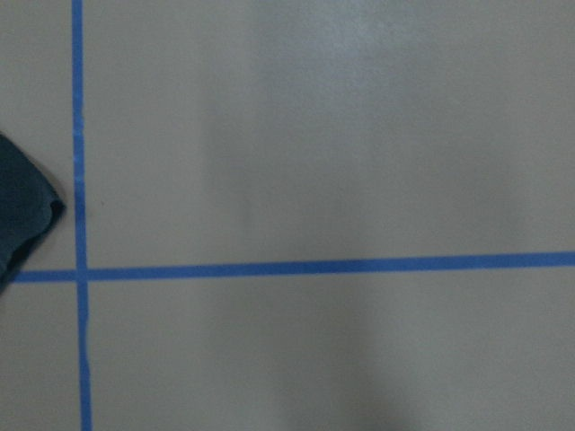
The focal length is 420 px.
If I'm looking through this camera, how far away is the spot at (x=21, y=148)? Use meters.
Roughly 0.36 meters from the viewpoint.
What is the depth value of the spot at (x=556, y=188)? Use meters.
I'd say 0.29 meters.
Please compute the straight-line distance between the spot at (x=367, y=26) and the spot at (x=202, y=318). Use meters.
Best guess: 0.26 meters.
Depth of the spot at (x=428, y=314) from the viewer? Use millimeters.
Looks like 299 millimeters.
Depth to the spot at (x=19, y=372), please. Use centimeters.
Around 35 centimeters.
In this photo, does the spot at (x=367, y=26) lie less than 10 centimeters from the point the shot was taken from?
No.
